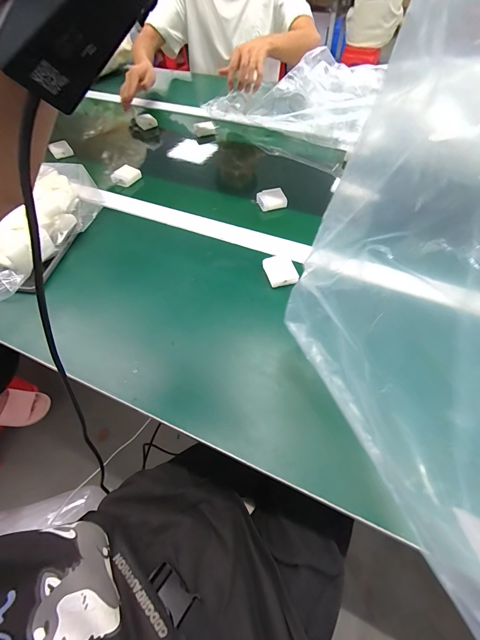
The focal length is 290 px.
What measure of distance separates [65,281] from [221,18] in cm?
99.4

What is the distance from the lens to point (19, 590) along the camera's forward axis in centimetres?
21.5

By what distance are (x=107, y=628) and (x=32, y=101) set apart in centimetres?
37.9

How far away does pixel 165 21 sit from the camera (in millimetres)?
970

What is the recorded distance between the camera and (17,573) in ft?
0.685

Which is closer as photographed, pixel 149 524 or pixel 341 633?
pixel 149 524

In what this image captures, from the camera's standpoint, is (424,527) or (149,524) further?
(149,524)

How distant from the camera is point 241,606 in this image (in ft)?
1.058

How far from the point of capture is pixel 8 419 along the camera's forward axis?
933 mm

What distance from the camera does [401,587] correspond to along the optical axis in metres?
0.756

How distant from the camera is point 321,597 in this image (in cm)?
34.9

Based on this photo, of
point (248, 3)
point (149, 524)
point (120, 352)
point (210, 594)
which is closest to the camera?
point (210, 594)

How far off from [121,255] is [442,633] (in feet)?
3.823

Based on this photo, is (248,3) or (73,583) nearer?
(73,583)

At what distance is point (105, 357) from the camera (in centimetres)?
60.6

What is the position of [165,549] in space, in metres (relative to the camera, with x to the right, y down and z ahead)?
(-0.092, 0.284, 0.356)

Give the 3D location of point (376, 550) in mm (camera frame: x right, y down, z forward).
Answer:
(381, 644, 802)

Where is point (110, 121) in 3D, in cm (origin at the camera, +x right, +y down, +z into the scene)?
(-44.9, -68.9, 99.5)

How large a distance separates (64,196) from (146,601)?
1.910ft

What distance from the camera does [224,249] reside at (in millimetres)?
478

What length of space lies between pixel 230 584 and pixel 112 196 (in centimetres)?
65.5

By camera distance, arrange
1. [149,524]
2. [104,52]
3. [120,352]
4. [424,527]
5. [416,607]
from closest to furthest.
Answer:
[104,52]
[424,527]
[149,524]
[120,352]
[416,607]

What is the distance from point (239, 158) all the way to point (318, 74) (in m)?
0.285
